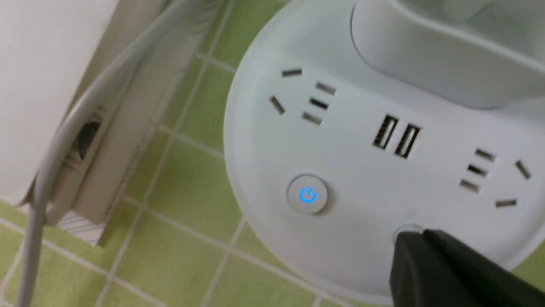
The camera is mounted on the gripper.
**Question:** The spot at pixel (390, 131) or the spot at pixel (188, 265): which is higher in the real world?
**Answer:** The spot at pixel (390, 131).

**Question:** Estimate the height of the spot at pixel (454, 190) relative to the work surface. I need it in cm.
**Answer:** 3.1 cm.

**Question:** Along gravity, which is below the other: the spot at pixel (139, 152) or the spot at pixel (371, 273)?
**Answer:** The spot at pixel (139, 152).

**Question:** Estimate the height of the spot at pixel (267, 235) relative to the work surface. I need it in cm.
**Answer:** 2.8 cm.

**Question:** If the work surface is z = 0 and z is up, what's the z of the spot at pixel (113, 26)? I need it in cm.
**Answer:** 3.5 cm.

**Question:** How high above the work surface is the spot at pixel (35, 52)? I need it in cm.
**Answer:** 3.8 cm.

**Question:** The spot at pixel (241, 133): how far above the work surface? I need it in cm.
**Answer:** 2.9 cm.

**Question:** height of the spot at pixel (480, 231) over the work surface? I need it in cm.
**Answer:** 3.1 cm.

